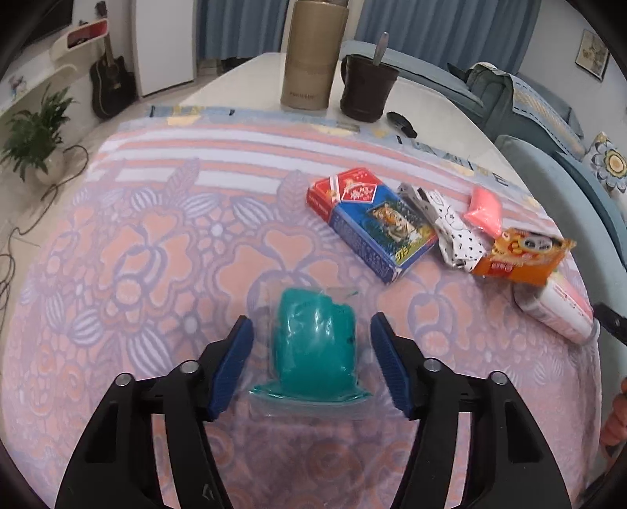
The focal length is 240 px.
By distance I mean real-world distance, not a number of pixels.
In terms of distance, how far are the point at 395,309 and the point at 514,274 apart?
4.40 inches

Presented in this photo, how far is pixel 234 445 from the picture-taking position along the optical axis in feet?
0.29

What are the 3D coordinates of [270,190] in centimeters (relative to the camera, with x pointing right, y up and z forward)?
(-3.4, 5.5, 18.6)

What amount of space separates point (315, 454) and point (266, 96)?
17.16 inches

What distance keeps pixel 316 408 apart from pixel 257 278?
0.08 meters

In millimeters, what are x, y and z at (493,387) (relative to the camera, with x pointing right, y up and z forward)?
(58, -42, 53)

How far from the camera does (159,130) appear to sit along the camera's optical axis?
22.6cm

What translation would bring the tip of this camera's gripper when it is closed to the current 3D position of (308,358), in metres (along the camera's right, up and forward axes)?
(-0.002, -0.007, -0.034)

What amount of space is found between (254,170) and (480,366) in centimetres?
24.0

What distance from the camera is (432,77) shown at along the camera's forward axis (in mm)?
754

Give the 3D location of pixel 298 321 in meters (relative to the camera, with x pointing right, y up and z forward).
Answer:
(-0.007, -0.027, 0.104)

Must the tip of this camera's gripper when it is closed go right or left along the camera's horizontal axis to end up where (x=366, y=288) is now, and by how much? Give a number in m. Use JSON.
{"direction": "right", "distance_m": 0.034}

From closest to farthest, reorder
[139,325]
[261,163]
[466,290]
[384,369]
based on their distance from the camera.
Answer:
[384,369] → [139,325] → [466,290] → [261,163]

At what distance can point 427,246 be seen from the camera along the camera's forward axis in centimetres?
15.9

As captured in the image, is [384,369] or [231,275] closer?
[384,369]

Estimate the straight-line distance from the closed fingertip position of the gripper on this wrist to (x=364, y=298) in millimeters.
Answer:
37

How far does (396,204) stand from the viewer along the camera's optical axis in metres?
0.17

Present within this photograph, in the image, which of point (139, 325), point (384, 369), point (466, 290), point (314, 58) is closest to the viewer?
point (384, 369)

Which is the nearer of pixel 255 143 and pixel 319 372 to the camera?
pixel 319 372

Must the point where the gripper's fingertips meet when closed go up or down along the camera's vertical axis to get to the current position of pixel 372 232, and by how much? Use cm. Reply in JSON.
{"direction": "up", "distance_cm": 5.2}

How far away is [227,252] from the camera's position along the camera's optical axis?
149 millimetres

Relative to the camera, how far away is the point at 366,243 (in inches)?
5.99

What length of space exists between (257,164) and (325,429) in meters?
0.21

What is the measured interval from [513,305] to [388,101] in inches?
17.51

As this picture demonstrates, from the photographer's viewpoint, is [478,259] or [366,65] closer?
[478,259]

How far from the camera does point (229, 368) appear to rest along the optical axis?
0.271 feet

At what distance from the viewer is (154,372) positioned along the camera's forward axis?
0.327 feet
